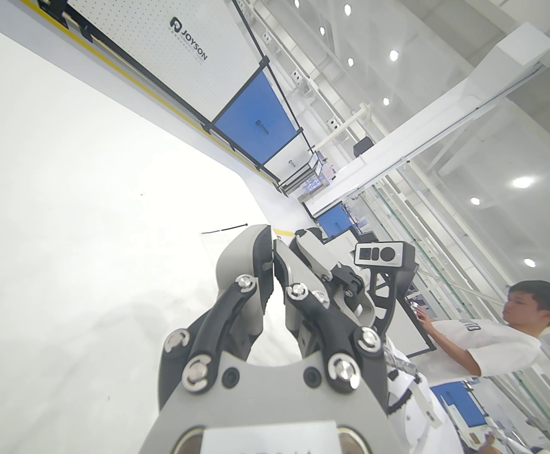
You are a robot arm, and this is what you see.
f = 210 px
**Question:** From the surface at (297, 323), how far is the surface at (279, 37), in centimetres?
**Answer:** 609.8 cm.

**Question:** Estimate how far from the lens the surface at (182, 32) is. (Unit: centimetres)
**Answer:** 145.9 cm.

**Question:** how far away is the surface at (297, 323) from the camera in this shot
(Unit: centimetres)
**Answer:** 9.1 cm.

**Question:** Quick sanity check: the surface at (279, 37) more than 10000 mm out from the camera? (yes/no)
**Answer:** No.

